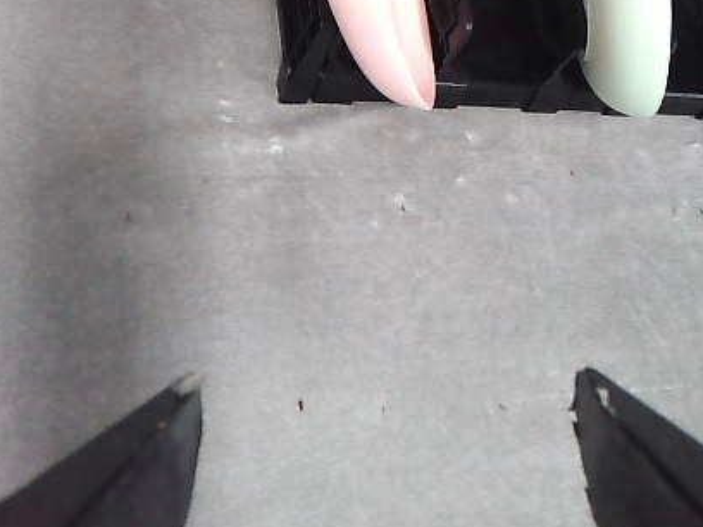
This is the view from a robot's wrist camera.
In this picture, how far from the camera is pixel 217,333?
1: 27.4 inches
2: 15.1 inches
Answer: 2
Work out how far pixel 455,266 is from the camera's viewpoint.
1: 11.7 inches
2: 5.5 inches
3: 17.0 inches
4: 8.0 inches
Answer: 3
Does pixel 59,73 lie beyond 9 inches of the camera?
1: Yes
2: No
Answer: 1
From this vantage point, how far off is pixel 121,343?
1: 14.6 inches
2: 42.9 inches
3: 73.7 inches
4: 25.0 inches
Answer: 1
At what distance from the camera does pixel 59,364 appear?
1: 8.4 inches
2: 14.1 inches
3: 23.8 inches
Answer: 2
